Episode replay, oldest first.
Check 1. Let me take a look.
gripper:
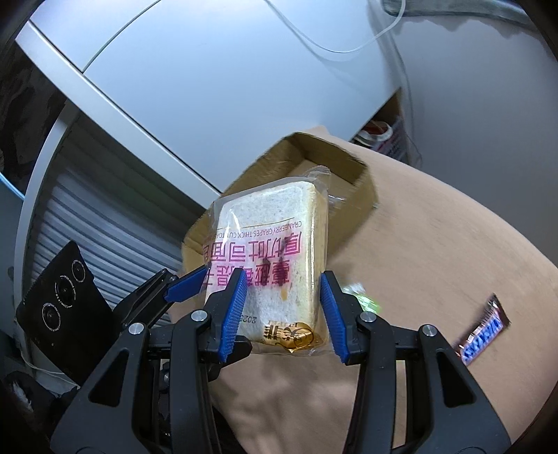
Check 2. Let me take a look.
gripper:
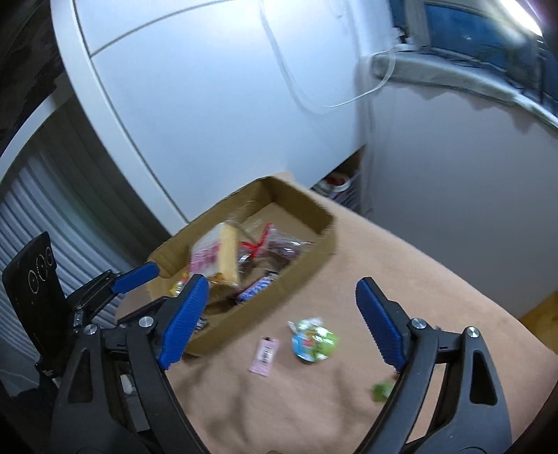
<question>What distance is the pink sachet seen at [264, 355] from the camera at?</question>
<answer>222 mm</answer>
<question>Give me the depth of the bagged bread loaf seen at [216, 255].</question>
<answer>268 mm</answer>
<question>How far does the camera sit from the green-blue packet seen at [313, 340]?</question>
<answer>210 mm</answer>
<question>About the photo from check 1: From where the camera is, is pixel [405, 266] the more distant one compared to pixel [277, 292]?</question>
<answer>yes</answer>
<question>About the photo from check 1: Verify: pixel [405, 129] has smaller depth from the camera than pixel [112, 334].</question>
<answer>no</answer>
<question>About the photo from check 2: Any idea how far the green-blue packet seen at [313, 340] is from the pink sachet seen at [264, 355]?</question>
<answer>65 mm</answer>
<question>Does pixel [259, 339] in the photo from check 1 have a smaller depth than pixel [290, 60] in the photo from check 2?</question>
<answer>yes</answer>
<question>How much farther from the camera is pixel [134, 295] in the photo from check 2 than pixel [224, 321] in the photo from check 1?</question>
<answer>261 mm</answer>
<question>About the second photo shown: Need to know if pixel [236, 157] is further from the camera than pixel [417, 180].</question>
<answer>no</answer>
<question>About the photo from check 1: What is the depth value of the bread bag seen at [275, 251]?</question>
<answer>122 mm</answer>
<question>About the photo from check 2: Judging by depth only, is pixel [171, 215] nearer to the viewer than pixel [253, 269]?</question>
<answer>no</answer>
